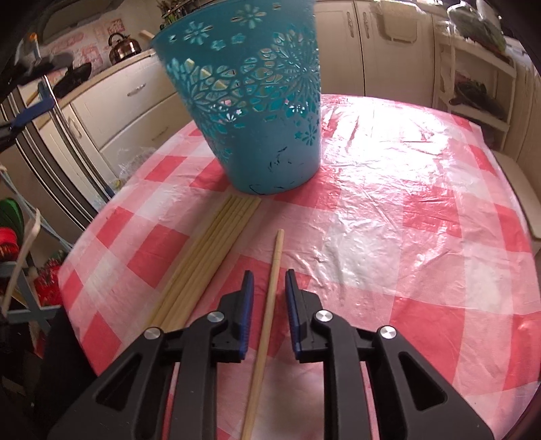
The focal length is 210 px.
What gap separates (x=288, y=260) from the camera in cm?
14.1

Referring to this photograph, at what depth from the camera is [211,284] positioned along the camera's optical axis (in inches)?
5.59

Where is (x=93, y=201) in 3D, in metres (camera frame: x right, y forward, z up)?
(-0.662, 0.561, 0.093)

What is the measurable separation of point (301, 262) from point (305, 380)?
3.02 inches

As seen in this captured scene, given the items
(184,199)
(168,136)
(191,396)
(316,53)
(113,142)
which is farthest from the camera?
(168,136)

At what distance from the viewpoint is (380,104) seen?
0.866 ft

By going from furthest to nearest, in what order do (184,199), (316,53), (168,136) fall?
(168,136) > (184,199) > (316,53)

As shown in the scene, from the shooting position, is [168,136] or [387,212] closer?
[387,212]

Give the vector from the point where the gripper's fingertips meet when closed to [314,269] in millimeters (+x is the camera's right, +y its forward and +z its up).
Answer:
(27, 3, 9)

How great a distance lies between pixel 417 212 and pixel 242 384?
0.17 m

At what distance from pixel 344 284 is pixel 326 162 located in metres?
0.13

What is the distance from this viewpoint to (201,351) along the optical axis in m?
0.06

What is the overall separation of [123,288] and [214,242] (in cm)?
10.3

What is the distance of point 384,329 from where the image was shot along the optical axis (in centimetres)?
6.6

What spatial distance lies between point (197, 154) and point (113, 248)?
0.559 ft

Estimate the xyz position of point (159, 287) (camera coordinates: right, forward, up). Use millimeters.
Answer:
(-91, 147, -50)

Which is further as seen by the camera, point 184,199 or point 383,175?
point 184,199

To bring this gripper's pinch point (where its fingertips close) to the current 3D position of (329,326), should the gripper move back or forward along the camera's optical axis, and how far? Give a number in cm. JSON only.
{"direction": "back", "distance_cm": 5.8}

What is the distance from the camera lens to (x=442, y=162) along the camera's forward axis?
16.1cm

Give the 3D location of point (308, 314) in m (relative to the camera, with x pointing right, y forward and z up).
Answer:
(0.016, 0.083, -0.037)

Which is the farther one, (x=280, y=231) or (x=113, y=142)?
(x=113, y=142)

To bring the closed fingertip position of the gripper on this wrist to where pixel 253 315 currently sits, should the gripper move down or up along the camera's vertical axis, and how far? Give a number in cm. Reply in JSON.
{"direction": "down", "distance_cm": 1.9}

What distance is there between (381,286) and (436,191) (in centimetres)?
11.2

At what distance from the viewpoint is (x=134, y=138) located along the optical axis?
0.92 meters

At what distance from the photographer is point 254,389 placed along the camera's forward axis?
0.09 metres

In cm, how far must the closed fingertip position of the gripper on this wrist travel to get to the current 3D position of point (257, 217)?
6.3

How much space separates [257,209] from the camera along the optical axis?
0.585 ft
